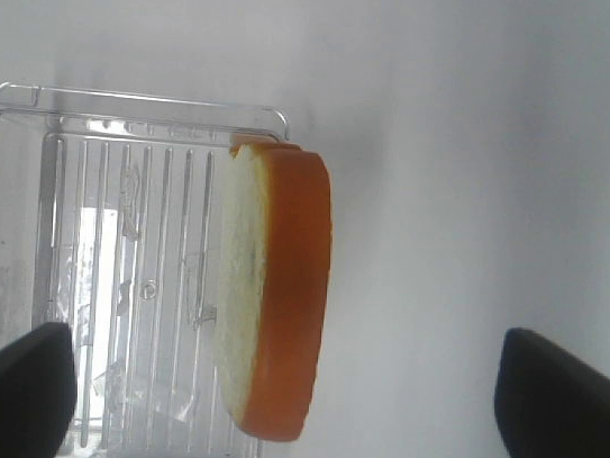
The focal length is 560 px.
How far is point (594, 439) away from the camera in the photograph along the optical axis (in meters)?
0.091

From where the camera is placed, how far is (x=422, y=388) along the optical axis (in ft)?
1.027

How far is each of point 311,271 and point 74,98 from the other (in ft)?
0.616

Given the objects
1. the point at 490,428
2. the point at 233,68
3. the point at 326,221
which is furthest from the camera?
the point at 490,428

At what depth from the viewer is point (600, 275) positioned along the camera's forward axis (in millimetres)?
314

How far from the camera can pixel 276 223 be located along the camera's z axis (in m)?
0.166

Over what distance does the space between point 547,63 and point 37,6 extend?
26.7 cm

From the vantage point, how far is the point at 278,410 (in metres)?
0.174

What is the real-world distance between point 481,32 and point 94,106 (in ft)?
0.672

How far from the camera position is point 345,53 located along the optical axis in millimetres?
295

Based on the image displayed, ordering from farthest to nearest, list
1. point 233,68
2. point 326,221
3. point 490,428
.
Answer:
point 490,428
point 233,68
point 326,221

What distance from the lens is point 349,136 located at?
11.76 inches

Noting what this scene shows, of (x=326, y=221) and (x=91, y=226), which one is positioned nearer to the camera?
(x=326, y=221)

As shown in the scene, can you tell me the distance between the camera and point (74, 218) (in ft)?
0.961

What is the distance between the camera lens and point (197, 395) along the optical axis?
0.305 m

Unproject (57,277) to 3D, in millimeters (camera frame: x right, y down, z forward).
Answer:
(-130, 25, 295)

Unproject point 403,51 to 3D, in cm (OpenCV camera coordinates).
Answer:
(5.2, -9.4, 29.7)

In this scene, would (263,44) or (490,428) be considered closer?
(263,44)

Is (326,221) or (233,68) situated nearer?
(326,221)

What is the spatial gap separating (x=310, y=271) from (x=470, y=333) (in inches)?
6.95

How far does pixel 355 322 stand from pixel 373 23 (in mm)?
159

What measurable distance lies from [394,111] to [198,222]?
12.0cm

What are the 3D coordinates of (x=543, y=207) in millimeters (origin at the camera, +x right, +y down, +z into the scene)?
(129, -12, 309)
